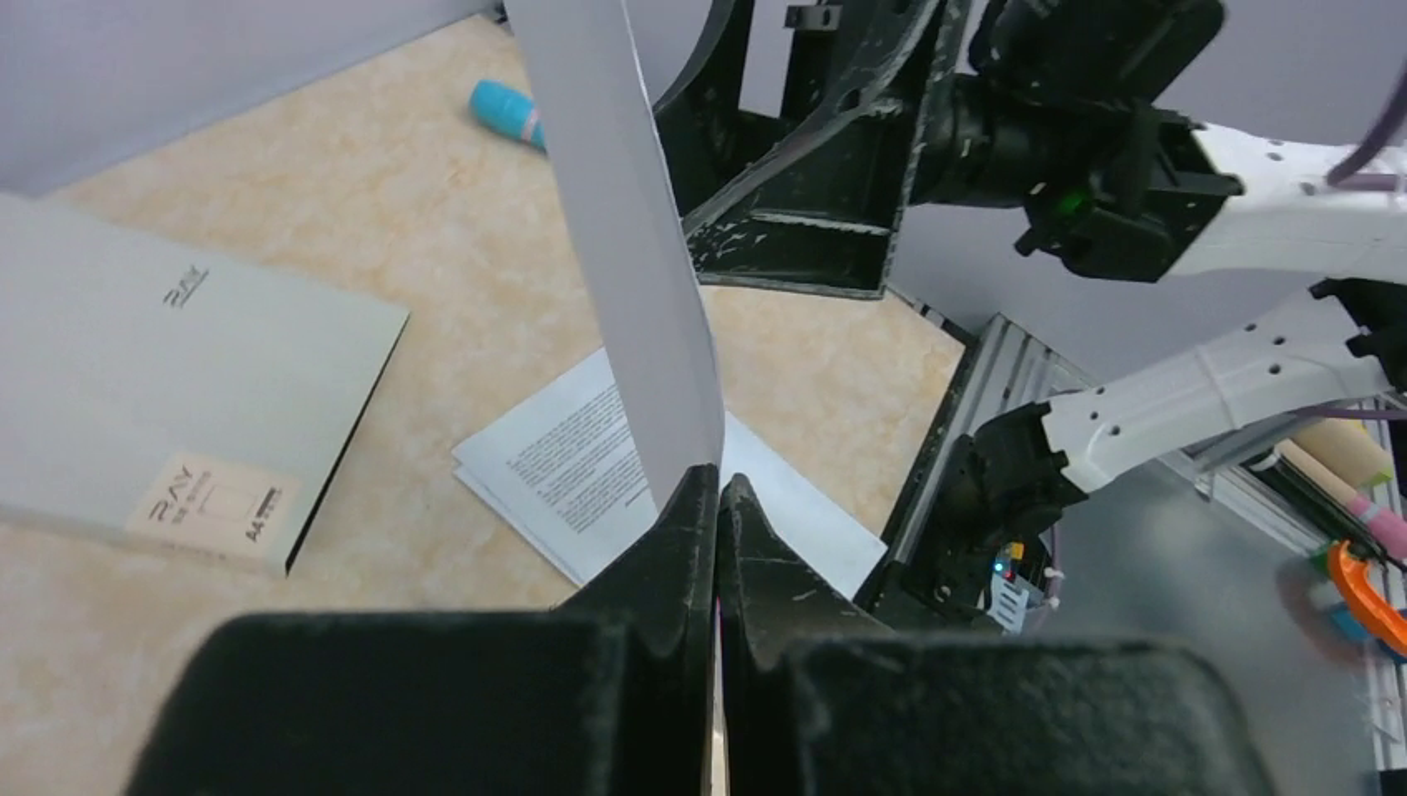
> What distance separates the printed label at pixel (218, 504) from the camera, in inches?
18.0 inches
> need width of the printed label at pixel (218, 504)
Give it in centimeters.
8.5 centimeters
